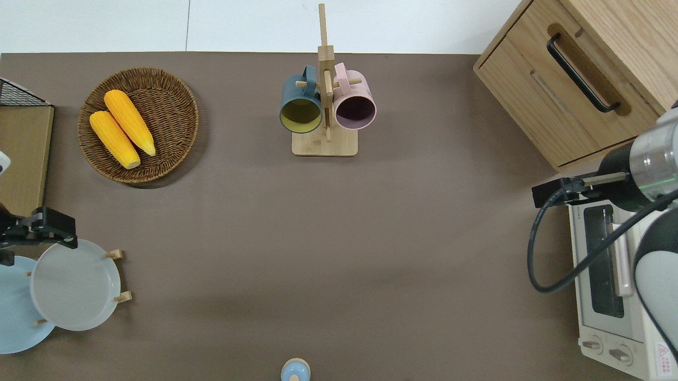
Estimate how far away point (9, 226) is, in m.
0.448
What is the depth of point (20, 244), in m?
0.479
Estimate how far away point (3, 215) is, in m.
0.442
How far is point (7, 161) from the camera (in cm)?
41.2
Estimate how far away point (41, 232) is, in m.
0.497
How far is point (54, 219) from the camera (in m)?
0.489
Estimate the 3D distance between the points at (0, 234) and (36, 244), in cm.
5.7
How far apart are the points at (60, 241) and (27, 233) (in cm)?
4.5
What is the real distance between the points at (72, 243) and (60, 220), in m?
0.065
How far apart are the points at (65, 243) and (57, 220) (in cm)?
5.9
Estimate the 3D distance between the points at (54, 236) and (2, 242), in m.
0.055
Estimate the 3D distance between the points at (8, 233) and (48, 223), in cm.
4.5
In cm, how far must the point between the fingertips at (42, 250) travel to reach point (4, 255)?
4.4
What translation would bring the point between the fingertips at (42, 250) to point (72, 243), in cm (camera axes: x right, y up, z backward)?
5.0, 1.2, 0.6
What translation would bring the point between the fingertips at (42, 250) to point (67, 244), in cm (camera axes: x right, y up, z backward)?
4.9, 1.1, 1.6
